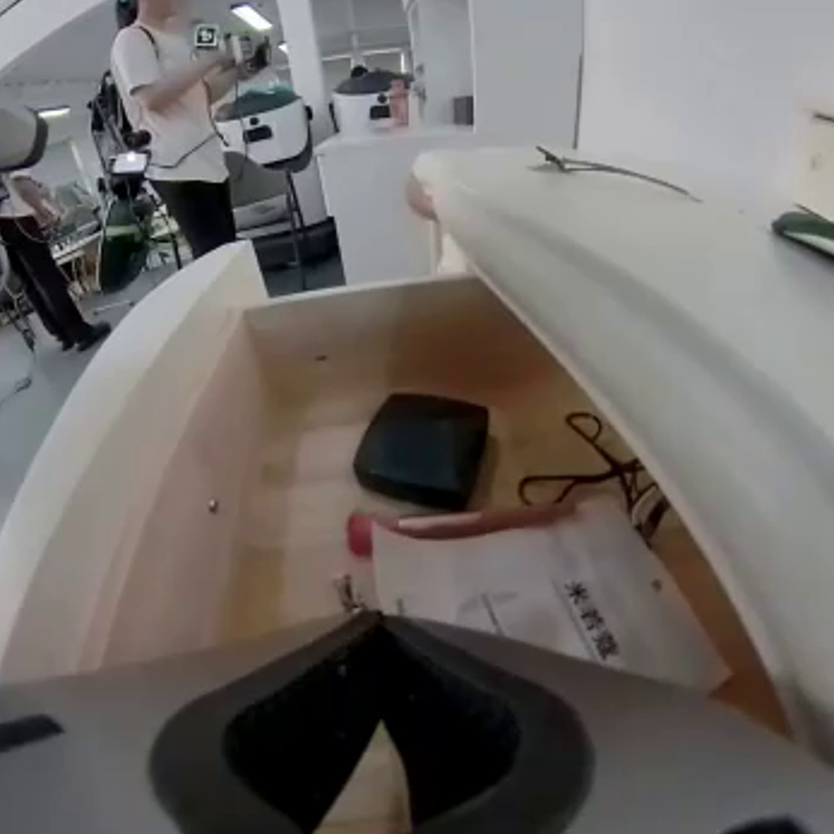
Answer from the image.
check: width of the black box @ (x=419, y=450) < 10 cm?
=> yes
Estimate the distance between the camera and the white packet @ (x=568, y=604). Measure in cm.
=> 14.1 cm
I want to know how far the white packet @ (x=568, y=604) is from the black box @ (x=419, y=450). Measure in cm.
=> 10.5 cm
